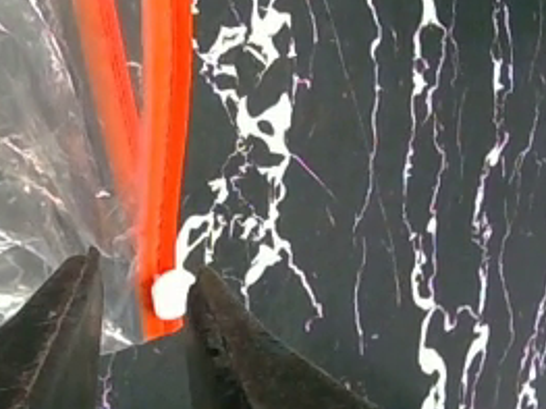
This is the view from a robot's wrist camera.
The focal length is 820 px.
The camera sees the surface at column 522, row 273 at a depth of 18.2 in.
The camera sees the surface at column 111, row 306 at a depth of 9.6 in.
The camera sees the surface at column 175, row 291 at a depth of 9.1 in.
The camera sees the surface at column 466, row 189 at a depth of 15.7 in.
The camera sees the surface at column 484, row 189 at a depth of 16.3 in.
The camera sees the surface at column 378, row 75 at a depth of 13.0 in.
